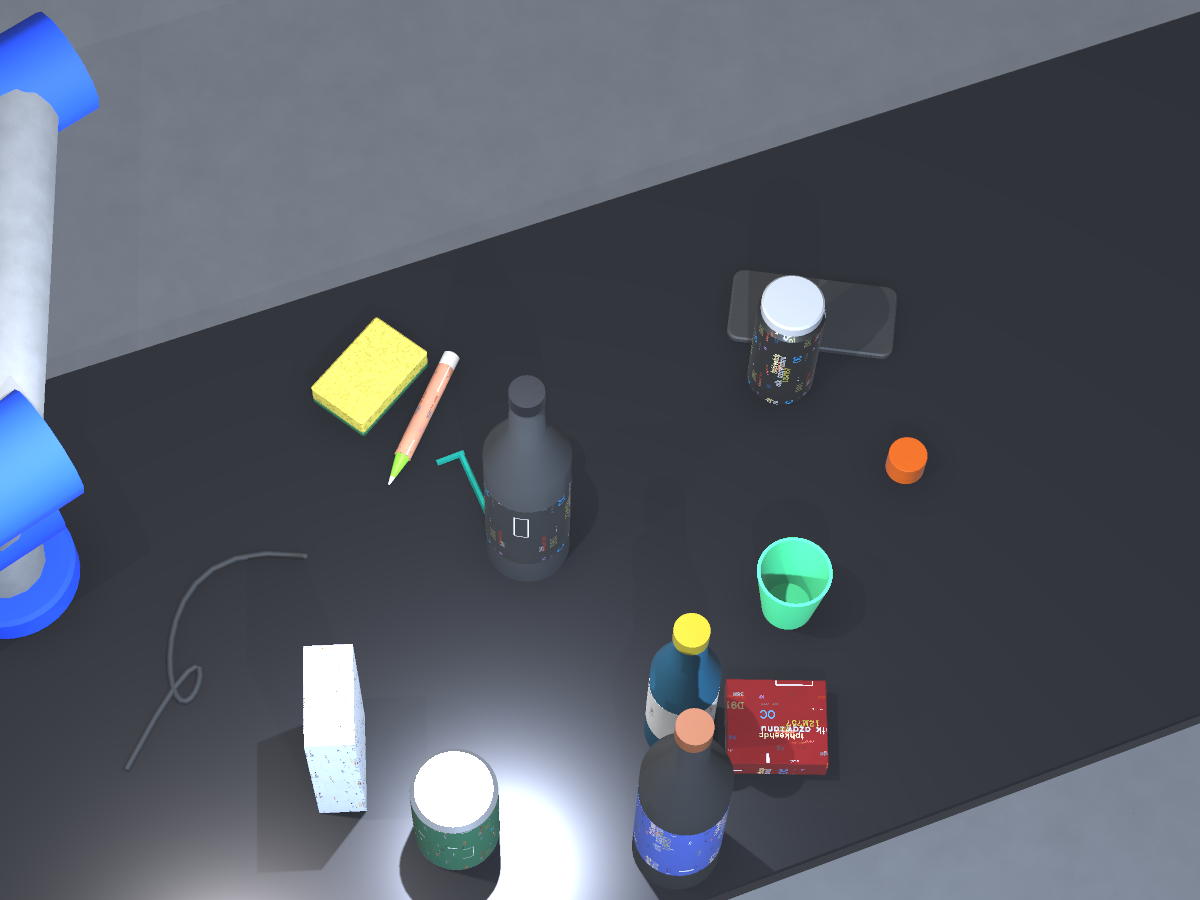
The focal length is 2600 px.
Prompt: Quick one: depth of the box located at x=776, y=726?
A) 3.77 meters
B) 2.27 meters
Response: B

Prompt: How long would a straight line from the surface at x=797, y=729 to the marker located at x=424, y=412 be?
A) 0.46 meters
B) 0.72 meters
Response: A

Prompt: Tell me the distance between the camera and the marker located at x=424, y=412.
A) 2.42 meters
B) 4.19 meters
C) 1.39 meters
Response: A

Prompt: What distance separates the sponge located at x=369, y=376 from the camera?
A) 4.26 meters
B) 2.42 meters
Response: B

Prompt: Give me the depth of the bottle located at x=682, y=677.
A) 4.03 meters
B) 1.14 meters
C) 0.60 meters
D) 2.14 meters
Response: D

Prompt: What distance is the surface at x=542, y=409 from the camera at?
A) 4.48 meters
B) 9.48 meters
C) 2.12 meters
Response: C

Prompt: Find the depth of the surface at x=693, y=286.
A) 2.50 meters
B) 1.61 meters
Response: A

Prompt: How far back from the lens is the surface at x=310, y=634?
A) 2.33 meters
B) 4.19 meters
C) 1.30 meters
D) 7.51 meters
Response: A

